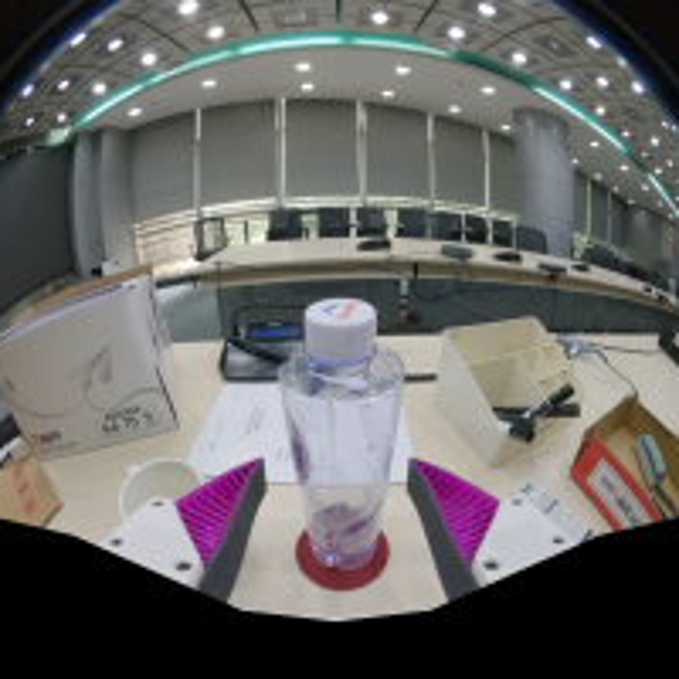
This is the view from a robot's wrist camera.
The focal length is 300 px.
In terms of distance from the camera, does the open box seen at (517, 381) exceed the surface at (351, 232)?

no

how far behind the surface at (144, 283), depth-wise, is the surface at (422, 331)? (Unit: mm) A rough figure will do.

1508

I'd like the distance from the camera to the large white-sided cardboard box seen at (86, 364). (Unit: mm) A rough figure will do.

270

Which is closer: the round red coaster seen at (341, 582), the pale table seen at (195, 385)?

round red coaster

